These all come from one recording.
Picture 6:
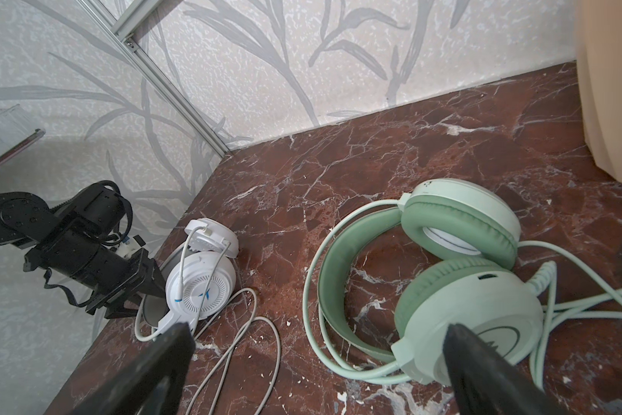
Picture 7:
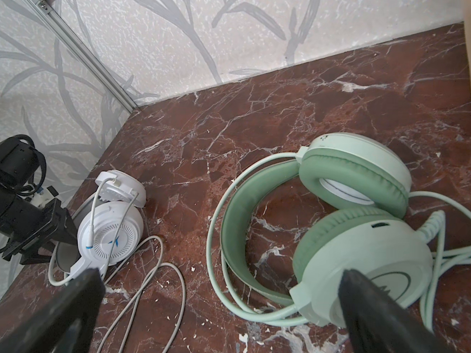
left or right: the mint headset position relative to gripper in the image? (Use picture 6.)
right
